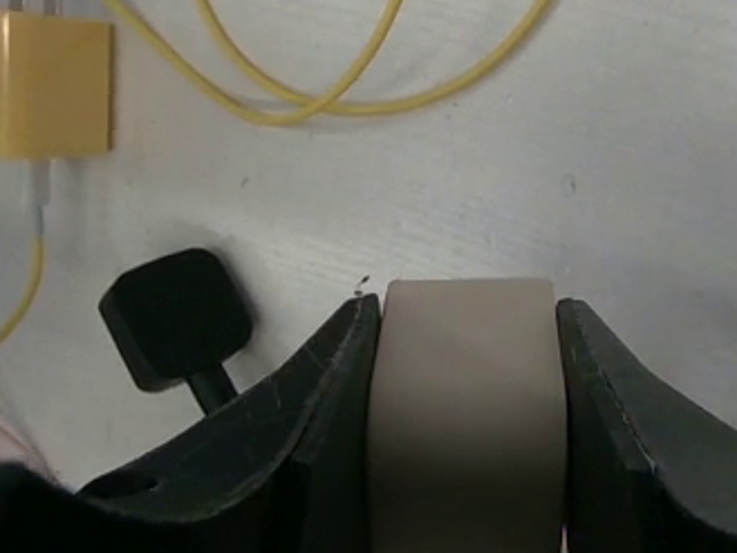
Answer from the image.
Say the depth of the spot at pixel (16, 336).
0.328 m

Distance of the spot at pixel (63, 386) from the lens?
0.322 m

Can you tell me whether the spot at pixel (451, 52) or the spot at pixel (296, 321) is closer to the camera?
The spot at pixel (451, 52)

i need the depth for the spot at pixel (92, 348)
0.312 m

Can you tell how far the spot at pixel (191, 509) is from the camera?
0.067 m

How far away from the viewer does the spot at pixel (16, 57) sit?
0.257 m

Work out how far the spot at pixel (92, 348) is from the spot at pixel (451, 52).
0.162 m

